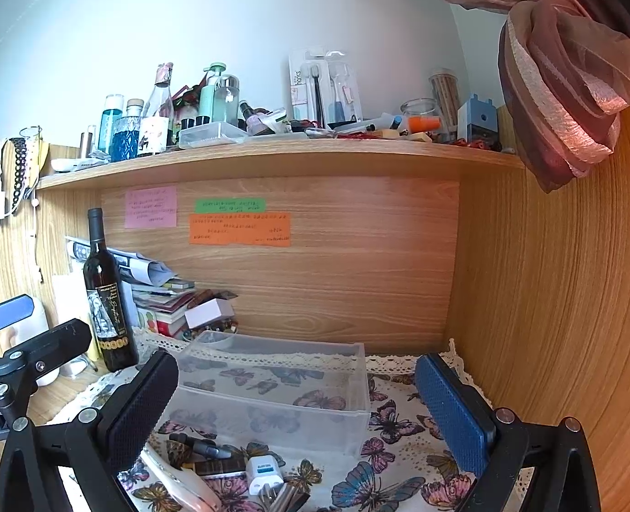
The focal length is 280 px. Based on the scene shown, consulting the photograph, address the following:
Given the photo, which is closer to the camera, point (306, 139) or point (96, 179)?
point (306, 139)

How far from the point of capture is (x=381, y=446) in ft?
0.905

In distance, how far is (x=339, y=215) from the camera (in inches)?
19.66

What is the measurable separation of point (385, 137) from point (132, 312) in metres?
0.482

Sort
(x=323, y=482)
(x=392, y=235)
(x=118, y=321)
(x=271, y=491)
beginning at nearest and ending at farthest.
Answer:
(x=271, y=491)
(x=323, y=482)
(x=118, y=321)
(x=392, y=235)

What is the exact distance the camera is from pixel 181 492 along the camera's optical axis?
0.162 meters

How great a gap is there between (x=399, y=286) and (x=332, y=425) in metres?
0.314

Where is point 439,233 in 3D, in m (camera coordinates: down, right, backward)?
(-0.045, 0.232, -0.486)

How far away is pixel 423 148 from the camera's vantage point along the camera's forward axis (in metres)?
0.267

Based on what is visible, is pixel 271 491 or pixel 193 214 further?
pixel 193 214

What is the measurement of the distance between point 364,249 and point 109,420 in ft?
1.575

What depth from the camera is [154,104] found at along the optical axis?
33.1cm

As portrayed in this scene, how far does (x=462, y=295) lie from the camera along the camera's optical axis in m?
0.442

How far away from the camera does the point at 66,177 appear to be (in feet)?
1.001

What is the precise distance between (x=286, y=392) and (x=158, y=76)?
1.715 feet

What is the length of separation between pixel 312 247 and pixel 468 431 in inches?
18.11

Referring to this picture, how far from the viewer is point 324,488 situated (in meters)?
0.215

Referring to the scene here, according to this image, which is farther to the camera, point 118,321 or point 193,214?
point 193,214

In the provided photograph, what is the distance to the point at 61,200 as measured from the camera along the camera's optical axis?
39.5 cm

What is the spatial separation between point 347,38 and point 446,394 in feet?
2.057

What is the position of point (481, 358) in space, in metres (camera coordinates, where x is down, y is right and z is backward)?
(0.145, 0.249, -0.342)

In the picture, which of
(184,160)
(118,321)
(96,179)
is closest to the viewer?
(184,160)

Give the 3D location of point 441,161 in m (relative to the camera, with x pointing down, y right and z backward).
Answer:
(-0.113, 0.150, -0.298)
